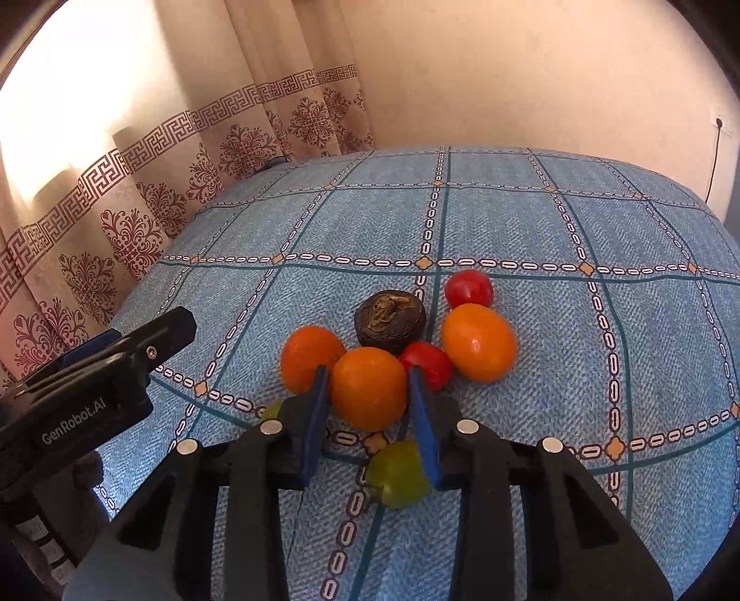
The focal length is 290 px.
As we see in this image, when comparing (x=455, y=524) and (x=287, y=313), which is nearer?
(x=455, y=524)

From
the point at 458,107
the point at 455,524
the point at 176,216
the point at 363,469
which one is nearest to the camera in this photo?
the point at 455,524

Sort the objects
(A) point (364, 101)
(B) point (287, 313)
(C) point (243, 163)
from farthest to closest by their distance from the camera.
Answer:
(A) point (364, 101), (C) point (243, 163), (B) point (287, 313)

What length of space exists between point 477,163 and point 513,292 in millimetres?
226

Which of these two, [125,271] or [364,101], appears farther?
[364,101]

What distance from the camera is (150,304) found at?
9.91 inches

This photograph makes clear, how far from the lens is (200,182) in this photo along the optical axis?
0.396m

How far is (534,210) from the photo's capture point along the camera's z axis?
0.711 feet

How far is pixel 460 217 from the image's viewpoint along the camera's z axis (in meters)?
0.227

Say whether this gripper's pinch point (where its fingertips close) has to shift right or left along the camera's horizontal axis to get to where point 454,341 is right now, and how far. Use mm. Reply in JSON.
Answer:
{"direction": "right", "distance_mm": 40}

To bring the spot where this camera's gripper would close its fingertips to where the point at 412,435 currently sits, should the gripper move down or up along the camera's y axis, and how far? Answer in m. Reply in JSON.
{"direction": "down", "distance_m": 0.027}

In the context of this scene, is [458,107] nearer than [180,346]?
No

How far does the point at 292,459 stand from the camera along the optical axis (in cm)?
6.8

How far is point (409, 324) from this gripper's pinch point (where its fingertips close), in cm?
3.9

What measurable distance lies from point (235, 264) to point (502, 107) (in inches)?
37.67

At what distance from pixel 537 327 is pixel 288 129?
27.86 inches

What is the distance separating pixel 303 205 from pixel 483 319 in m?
0.244

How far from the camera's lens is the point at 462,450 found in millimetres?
69

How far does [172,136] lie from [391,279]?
0.437 m

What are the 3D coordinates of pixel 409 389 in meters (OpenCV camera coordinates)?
(0.018, 0.037, 0.117)

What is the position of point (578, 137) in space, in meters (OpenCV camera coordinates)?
(0.730, -0.572, 0.647)

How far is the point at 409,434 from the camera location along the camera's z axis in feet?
0.413

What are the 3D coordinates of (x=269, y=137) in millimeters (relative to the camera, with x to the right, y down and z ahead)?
(-203, -344, 494)

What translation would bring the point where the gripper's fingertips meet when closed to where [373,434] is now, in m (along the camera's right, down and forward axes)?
(0.002, 0.028, 0.001)

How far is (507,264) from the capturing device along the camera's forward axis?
0.603 feet

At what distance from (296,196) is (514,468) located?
0.339 meters

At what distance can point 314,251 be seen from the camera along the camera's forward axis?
9.20 inches
